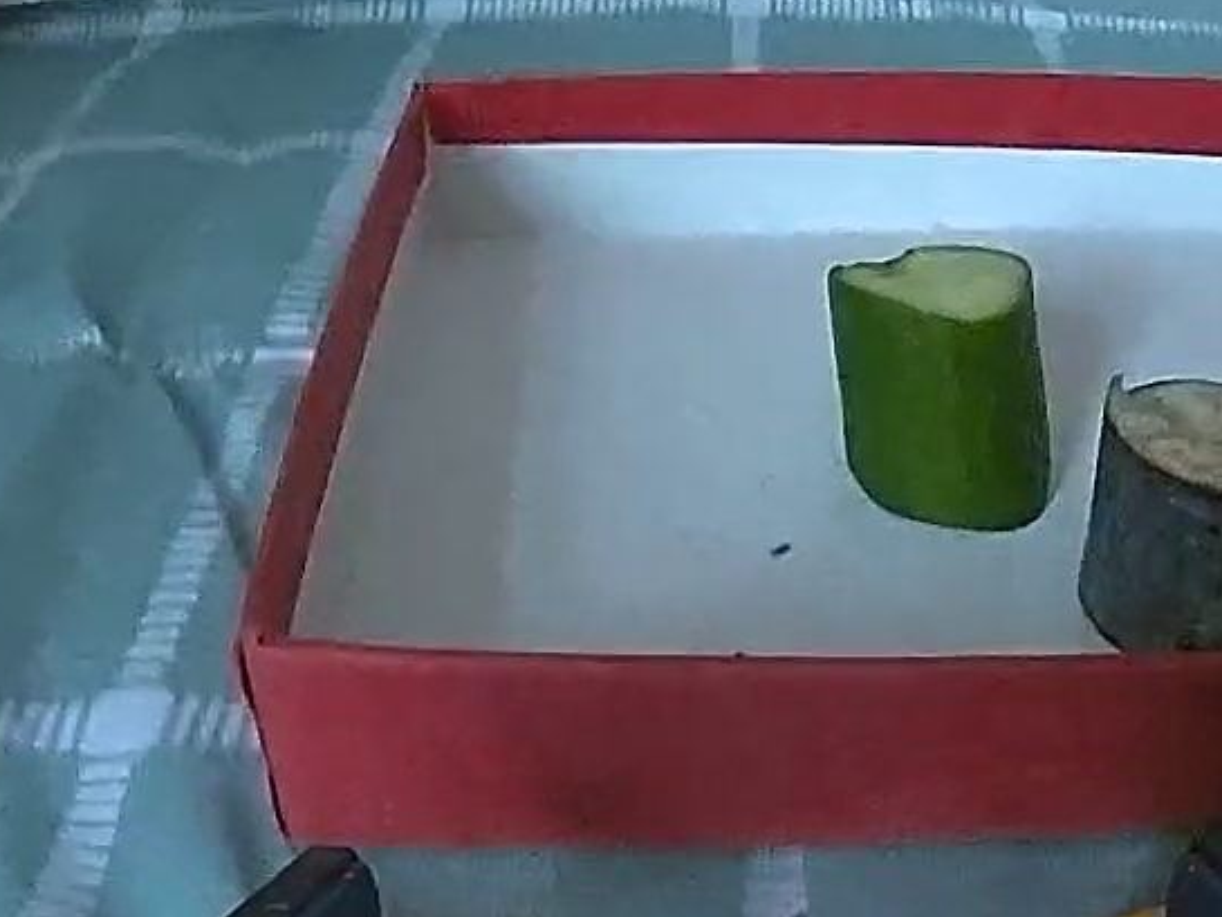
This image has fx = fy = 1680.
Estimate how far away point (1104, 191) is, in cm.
36.1
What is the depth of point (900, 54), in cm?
46.4
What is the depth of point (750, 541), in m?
0.261
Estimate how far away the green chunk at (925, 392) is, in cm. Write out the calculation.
Actual span ≈ 3.2 cm
Opposite edges: (838, 401), (1043, 380)
Apparent span = √((1043 − 838)² + (401 − 380)²) = 206 px
Depth = focal length × actual span ÷ apparent span = 1680 × 3.2 ÷ 206 = 26.1 cm
